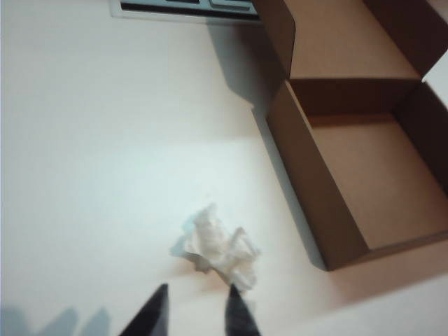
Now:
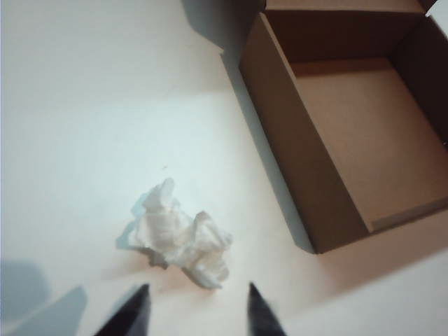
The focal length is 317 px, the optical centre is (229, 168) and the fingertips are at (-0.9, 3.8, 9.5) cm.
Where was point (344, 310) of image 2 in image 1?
[348, 319]
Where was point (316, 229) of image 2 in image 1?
[327, 250]
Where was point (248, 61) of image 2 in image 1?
[273, 116]
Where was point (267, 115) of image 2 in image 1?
[289, 157]
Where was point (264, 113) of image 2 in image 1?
[287, 155]
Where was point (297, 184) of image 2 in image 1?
[312, 212]
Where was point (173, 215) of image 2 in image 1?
[218, 230]
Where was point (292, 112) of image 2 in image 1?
[310, 155]
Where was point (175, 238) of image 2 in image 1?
[219, 247]
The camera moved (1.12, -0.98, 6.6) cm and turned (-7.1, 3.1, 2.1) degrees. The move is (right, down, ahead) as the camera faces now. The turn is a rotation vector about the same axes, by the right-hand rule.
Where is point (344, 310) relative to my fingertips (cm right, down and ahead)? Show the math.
In image 1: (348, 319)
Lens distortion: small
Corrected for the turn = (348, 319) rotated by (7.1, -3.1, -2.1) degrees = (328, 267)
Disparity in y = 267 - 310 = -43 px
Pixels from centre = 267 - 168 = 99 px
Depth = (focal length * move down - pixels from centre * move ahead) / disparity = (317 * (-0.98) - 99 * 6.6) / (-43) = (-310.66 - 653.4) / (-43) = -964.06 / (-43) = 22.4 cm
Right of the camera ≈ 8.0 cm
Down from the camera ≈ 9.9 cm
From the fingertips = (right, down, depth) - fingertips = (8.0, 9.9, 22.4) - (-0.9, 3.8, 9.5) = (8.9, 6.1, 12.9) cm
Between the fingers? no
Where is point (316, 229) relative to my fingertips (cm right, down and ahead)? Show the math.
In image 1: (327, 250)
Lens distortion: small
Corrected for the turn = (327, 250) rotated by (7.1, -3.1, -2.1) degrees = (309, 205)
Disparity in y = 205 - 229 = -24 px
Pixels from centre = 205 - 168 = 37 px
Depth = (focal length * move down - pixels from centre * move ahead) / disparity = (317 * (-0.98) - 37 * 6.6) / (-24) = (-310.66 - 244.2) / (-24) = -554.86 / (-24) = 23.1 cm
Right of the camera = (x - centre x) * depth / focal length = (316 - 229) * 23.1 / 317 = 6.3 cm
Down from the camera = (y - centre y) * depth / focal length = (229 - 168) * 23.1 / 317 = 4.4 cm
From the fingertips = (right, down, depth) - fingertips = (6.3, 4.4, 23.1) - (-0.9, 3.8, 9.5) = (7.2, 0.6, 13.6) cm
Between the fingers? no
